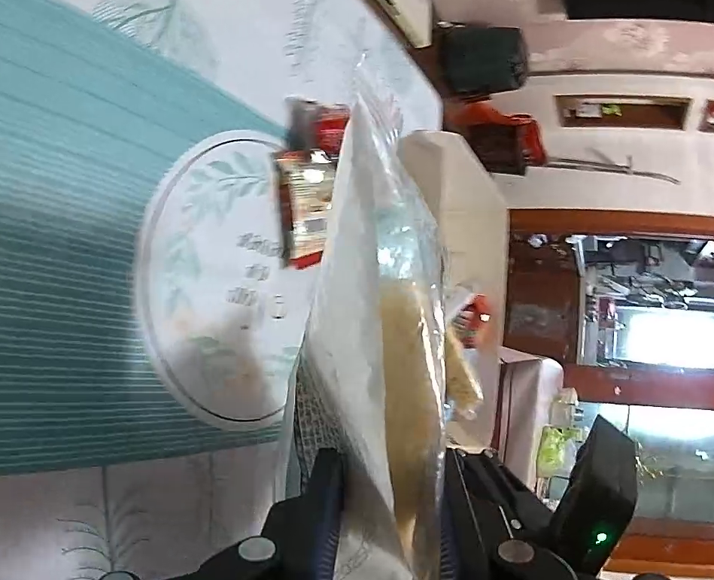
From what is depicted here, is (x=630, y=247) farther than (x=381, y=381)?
Yes

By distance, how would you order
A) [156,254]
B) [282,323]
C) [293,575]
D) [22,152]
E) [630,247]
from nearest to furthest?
[293,575] → [22,152] → [156,254] → [282,323] → [630,247]

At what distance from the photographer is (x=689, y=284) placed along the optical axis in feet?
9.491

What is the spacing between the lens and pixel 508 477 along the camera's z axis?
25.4 cm

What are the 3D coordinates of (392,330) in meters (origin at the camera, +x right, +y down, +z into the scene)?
(0.009, 0.010, 0.114)

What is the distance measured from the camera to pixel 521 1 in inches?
53.22

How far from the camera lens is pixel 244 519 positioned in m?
0.282

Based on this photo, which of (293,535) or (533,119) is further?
(533,119)

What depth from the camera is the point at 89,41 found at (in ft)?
0.594

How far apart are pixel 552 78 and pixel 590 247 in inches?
49.04

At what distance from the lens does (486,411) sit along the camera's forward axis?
0.545 m

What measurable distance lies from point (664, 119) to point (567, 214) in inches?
27.78

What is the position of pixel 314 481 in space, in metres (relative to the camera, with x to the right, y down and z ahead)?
(-0.009, 0.040, 0.092)

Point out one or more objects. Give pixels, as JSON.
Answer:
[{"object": "bag", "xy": [381, 320]}]

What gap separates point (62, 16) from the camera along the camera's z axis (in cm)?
16.4

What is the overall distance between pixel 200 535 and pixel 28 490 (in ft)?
0.402

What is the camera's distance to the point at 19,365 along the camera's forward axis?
16.1 cm

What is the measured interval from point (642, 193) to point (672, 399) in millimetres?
935
